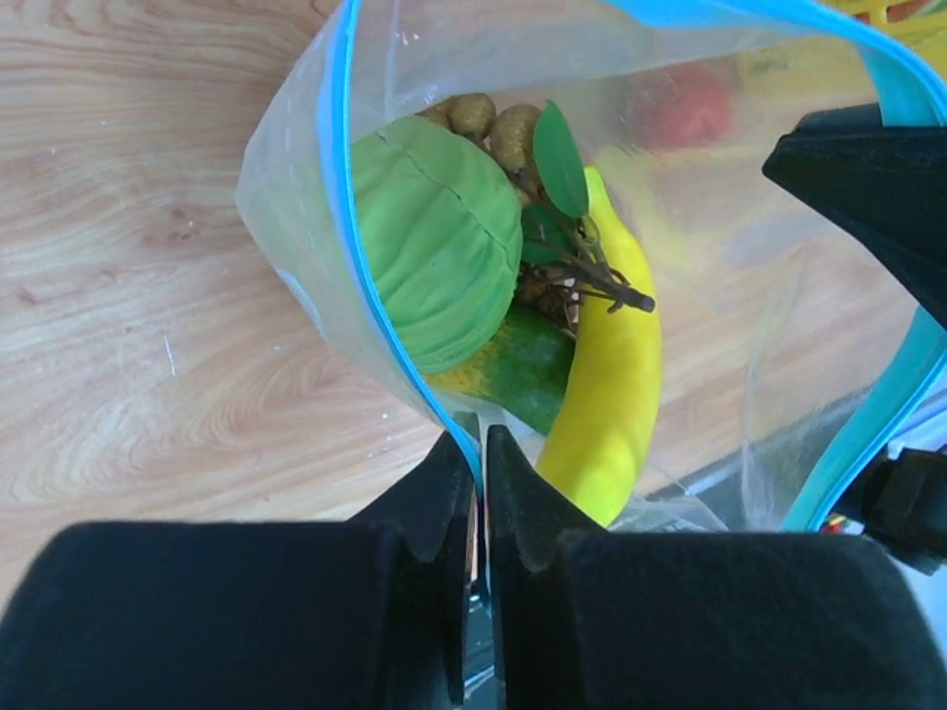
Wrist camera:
How long is a straight line from the fingertips to the green fruit at [437, 246]?
A: 6 cm
B: 11 cm
A
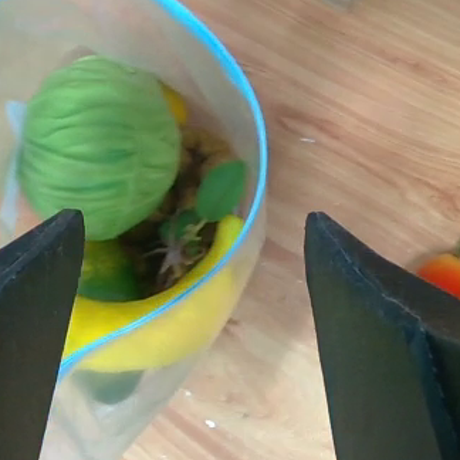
How long is a straight line from the fingertips to the small red food at [450, 274]?
A: 15 cm
B: 28 cm
C: 4 cm
D: 8 cm
B
